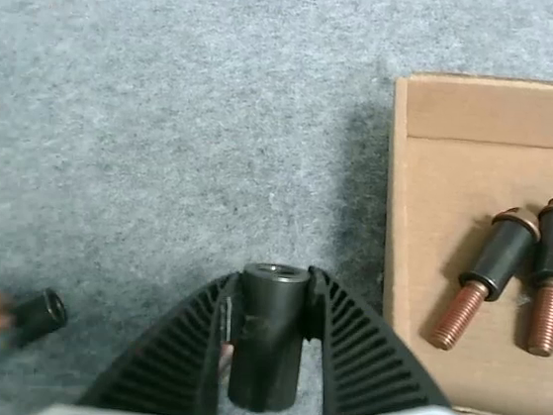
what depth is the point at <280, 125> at ~26cm
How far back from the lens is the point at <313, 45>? ~30cm
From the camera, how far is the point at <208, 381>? ~9cm
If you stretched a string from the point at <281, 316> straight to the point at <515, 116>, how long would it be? ~18cm
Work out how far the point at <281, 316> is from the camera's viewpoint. ~12cm
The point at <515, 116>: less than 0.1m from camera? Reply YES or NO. NO
